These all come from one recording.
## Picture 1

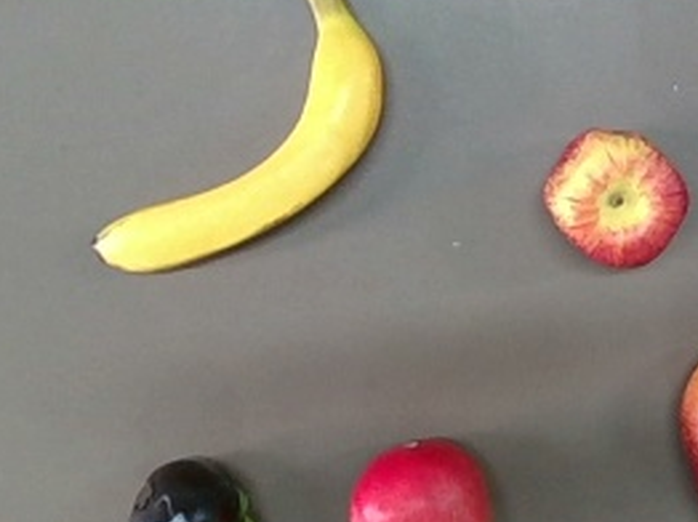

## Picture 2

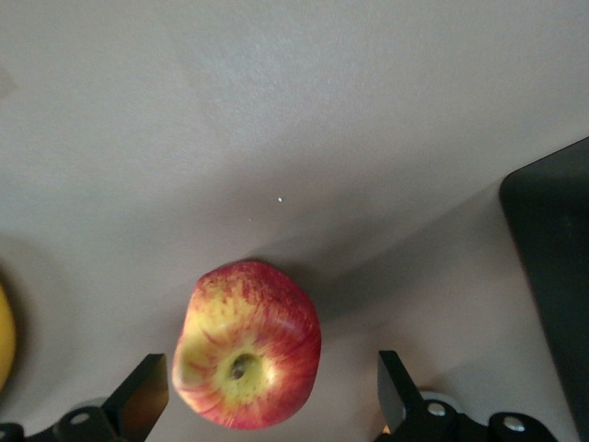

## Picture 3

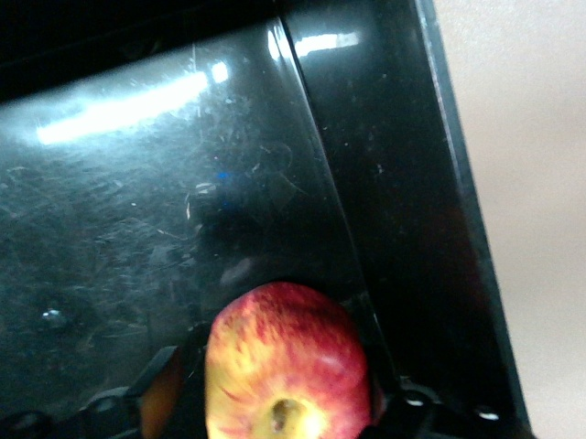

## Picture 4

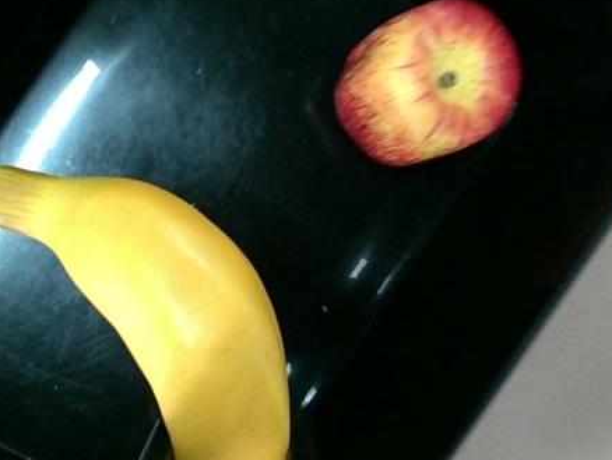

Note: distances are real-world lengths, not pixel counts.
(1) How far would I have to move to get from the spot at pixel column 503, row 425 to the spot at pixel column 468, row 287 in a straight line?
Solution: 5.0 inches
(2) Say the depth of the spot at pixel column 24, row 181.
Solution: 5.8 inches
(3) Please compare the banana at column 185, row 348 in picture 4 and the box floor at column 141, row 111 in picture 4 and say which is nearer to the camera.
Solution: the banana
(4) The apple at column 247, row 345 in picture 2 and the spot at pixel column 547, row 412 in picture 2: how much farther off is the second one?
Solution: 3.6 inches
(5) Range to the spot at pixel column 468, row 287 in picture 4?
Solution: 9.7 inches
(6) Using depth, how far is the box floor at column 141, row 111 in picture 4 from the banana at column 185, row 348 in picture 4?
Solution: 6.1 inches
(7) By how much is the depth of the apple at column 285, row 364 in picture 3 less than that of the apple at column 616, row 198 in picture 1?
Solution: 15.0 inches
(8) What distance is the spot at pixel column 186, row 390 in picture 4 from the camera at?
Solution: 5.3 inches
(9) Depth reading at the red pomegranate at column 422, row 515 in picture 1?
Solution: 21.1 inches
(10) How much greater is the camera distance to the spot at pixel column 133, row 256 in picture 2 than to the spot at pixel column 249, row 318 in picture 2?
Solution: 2.0 inches
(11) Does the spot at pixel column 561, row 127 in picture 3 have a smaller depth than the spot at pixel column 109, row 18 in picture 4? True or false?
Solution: true
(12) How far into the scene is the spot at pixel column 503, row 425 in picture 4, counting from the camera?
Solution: 12.8 inches
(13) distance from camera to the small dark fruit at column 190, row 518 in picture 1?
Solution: 22.2 inches
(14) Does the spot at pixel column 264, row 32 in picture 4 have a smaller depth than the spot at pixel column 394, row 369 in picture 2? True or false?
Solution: false
